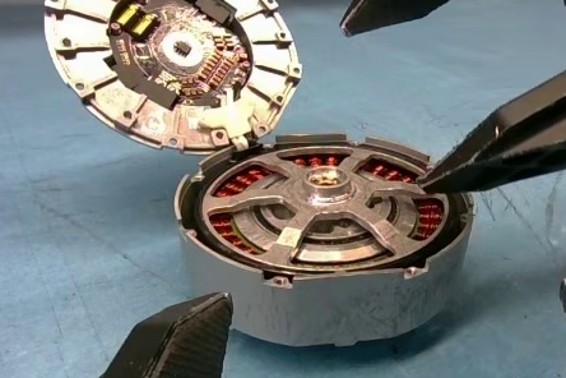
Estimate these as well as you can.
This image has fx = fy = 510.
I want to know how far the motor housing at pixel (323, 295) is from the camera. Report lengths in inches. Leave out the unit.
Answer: 5.2
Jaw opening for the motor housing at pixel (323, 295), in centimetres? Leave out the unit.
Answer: 8.3
